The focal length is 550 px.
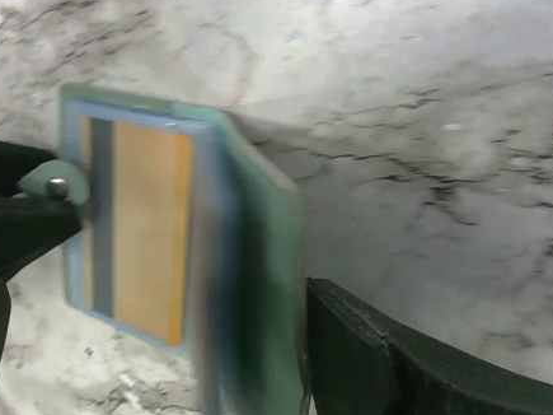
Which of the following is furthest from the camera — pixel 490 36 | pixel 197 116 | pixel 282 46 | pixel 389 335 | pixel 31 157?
pixel 31 157

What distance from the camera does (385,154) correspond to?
16.6 cm

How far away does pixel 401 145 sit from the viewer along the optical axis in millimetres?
164

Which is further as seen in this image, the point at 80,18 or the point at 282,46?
the point at 80,18

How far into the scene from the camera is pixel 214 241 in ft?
0.642

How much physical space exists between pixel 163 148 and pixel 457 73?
0.329 ft

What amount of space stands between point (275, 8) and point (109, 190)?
98mm

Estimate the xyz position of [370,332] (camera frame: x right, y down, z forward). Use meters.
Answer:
(0.017, 0.023, 0.105)

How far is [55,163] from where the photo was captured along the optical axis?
0.219 m

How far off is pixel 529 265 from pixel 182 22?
0.128 metres

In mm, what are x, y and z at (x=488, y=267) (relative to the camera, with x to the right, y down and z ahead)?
(57, 17, 162)

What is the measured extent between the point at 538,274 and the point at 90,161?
16.1 cm

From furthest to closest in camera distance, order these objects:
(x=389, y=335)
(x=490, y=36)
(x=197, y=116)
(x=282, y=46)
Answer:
(x=197, y=116)
(x=282, y=46)
(x=490, y=36)
(x=389, y=335)

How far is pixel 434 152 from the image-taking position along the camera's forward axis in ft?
0.525

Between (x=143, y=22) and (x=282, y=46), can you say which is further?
(x=143, y=22)

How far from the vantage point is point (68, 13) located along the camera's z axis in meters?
0.208

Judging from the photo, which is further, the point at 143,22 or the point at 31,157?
the point at 31,157

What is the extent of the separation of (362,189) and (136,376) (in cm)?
14.3

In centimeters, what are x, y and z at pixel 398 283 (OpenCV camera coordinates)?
(3.6, 2.3, 17.5)

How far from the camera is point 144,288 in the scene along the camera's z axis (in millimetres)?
225

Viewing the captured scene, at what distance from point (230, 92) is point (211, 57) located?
0.013 metres

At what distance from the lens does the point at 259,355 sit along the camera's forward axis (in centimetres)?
17.1

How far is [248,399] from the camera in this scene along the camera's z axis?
0.599 feet
